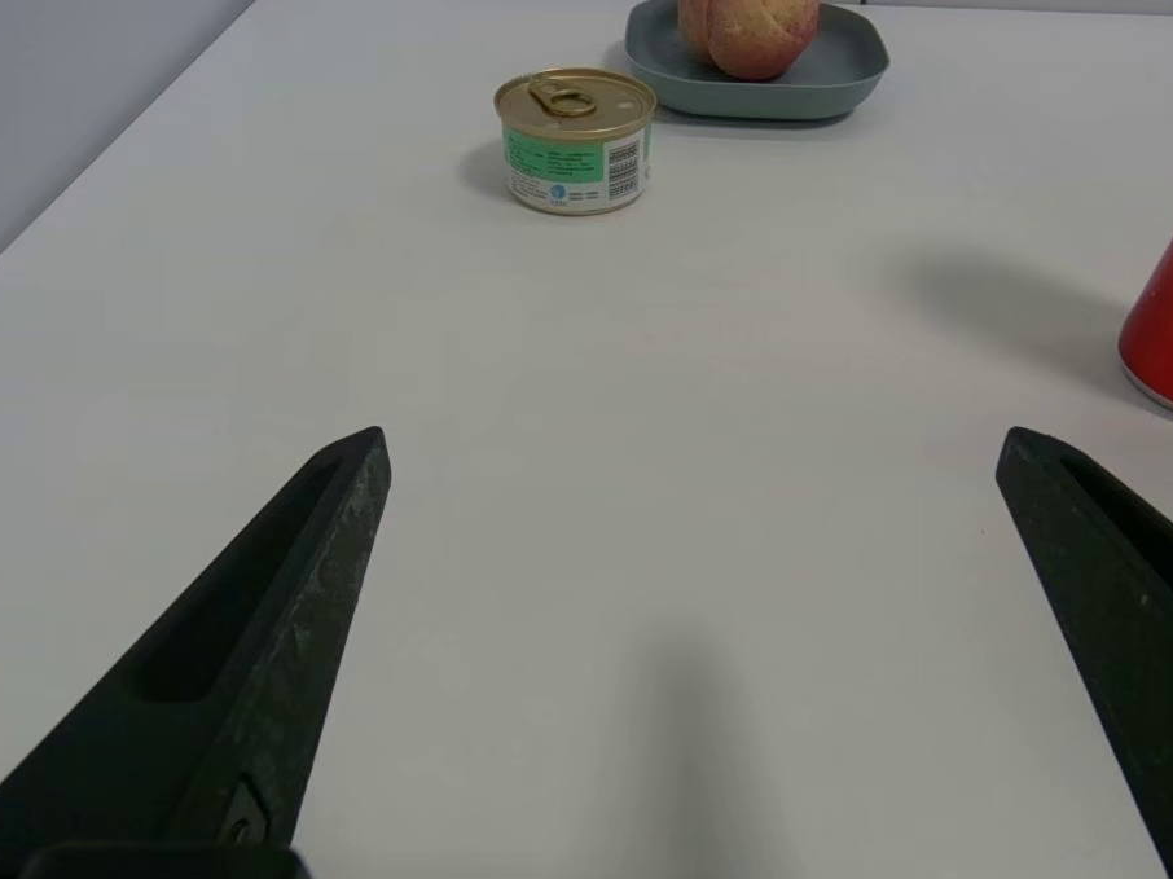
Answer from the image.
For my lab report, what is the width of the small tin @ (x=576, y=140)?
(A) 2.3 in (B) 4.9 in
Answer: A
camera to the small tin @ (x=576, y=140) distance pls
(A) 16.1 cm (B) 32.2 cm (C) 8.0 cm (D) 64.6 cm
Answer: B
